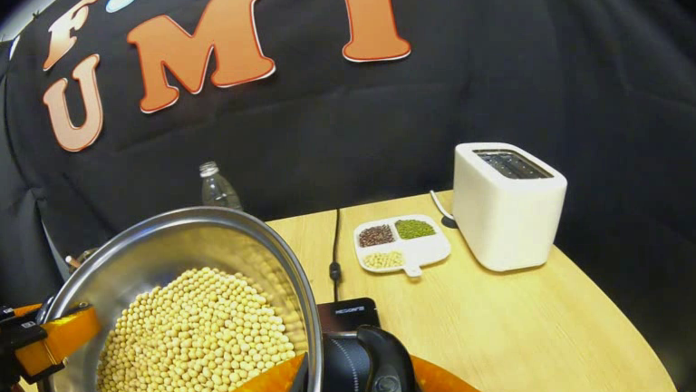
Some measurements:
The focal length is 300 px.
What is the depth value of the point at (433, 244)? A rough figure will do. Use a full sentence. The range from the camera to the point at (433, 244) is 46 centimetres.
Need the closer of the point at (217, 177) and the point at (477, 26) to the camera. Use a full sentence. Comparing how far the point at (217, 177) and the point at (477, 26) are from the camera, the nearer is the point at (217, 177).
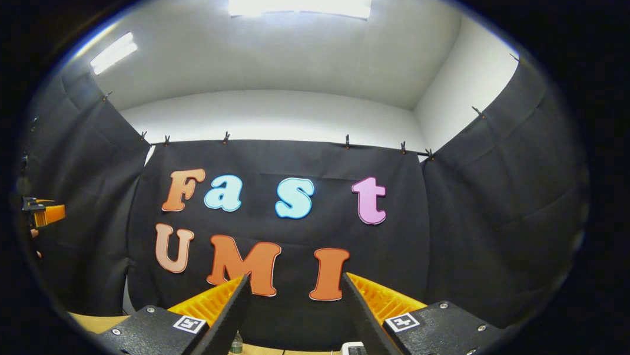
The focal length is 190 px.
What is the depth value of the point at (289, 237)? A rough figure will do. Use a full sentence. The range from the camera to the point at (289, 237) is 81 centimetres.
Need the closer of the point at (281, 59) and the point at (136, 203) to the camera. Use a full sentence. Comparing how far the point at (281, 59) and the point at (136, 203) are from the camera, the nearer is the point at (136, 203).
